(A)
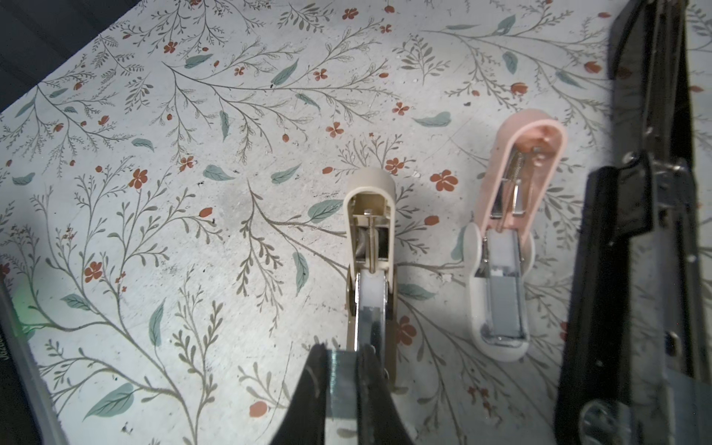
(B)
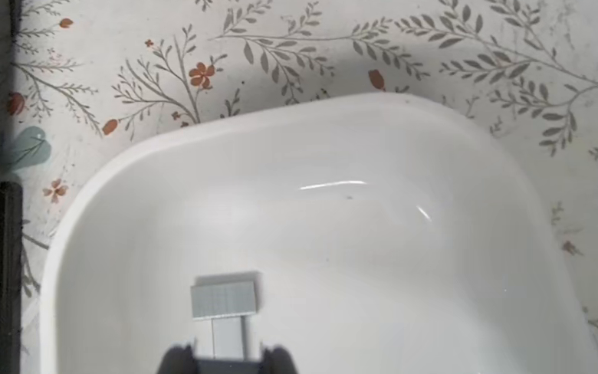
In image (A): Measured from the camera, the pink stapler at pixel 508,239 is 0.133m away.
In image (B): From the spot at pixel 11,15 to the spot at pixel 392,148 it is 0.200m.
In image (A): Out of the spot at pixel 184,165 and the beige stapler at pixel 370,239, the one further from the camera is the spot at pixel 184,165.
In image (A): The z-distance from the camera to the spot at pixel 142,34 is 0.309m.
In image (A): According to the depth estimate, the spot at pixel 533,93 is 0.186m from the camera.
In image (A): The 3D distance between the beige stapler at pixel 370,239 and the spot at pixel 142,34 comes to 0.390m.
